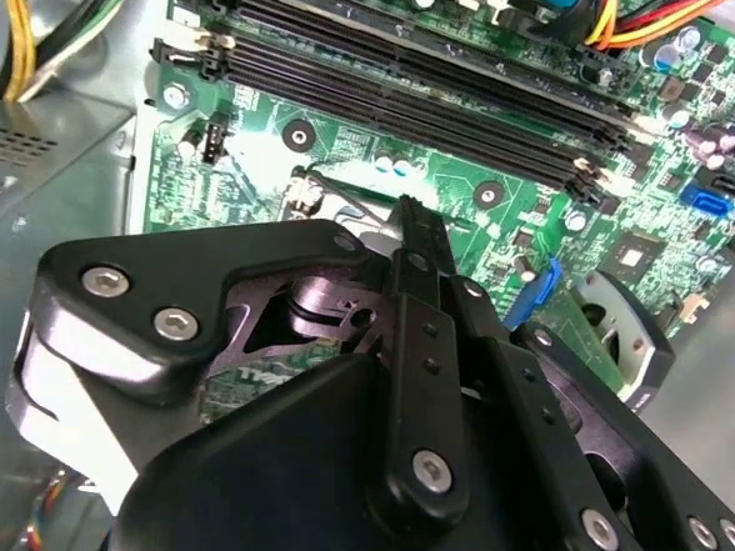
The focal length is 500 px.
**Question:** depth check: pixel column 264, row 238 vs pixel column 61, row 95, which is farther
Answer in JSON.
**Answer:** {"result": "pixel column 61, row 95"}

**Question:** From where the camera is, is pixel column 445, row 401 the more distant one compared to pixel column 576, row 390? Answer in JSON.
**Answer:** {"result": false}

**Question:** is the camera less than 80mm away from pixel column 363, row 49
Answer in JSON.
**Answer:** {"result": false}

